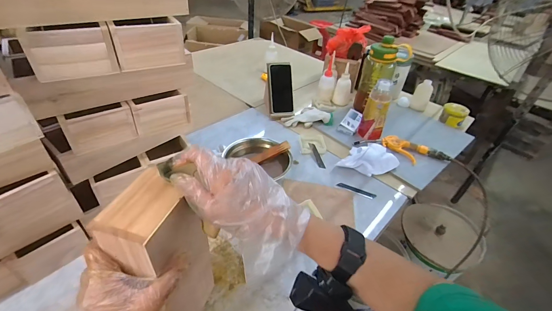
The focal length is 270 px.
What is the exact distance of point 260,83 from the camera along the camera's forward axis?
1.207m

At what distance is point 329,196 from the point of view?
0.683 m

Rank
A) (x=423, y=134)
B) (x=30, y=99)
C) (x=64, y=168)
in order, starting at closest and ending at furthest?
(x=30, y=99) < (x=64, y=168) < (x=423, y=134)

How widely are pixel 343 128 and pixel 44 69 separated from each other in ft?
2.504

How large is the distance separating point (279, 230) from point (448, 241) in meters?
1.205

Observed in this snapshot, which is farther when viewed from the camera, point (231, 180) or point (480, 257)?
point (480, 257)

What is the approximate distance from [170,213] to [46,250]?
1.234ft

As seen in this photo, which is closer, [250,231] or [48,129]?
[250,231]

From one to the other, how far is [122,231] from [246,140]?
0.483 metres

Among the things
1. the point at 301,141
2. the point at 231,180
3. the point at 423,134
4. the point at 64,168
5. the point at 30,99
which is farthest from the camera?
the point at 423,134

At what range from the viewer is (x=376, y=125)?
2.796 ft

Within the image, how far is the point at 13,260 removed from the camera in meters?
0.453

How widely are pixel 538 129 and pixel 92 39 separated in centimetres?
286.5

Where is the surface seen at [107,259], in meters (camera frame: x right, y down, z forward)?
(-0.173, 0.106, 0.281)

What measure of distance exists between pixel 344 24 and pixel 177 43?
1984 mm

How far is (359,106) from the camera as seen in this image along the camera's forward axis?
1017 mm

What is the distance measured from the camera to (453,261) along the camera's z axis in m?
1.118

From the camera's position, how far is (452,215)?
1244 millimetres

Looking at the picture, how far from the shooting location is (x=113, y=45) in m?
0.401

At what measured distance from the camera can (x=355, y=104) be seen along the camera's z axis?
103.9 centimetres

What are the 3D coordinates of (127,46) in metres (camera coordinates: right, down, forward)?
(-0.222, -0.164, 0.412)

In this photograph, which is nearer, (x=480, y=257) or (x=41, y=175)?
(x=41, y=175)

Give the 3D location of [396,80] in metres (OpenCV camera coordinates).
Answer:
(0.487, -0.302, 1.109)
